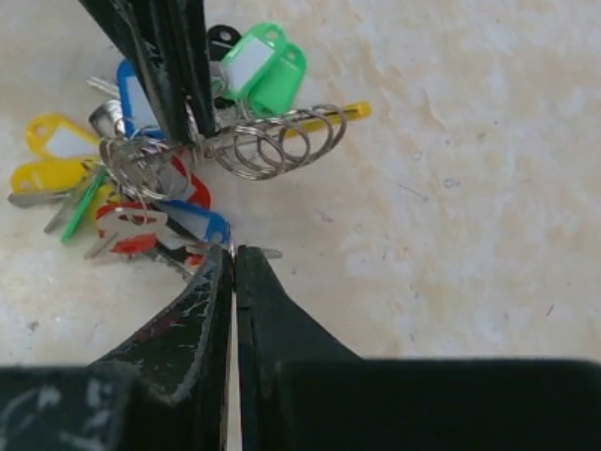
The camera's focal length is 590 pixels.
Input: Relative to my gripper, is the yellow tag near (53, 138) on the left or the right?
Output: left
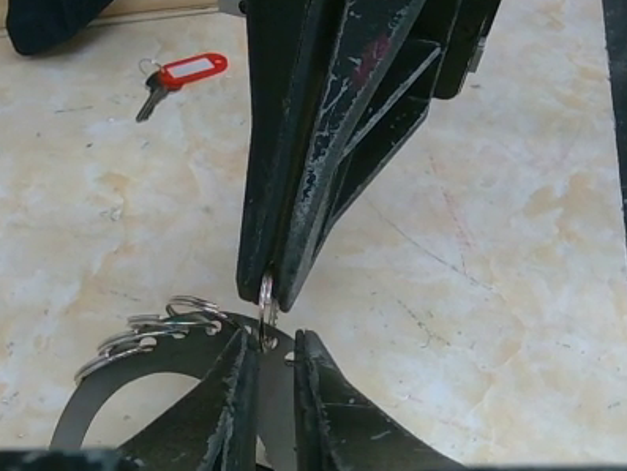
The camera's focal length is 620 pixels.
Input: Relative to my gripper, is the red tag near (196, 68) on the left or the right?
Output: left
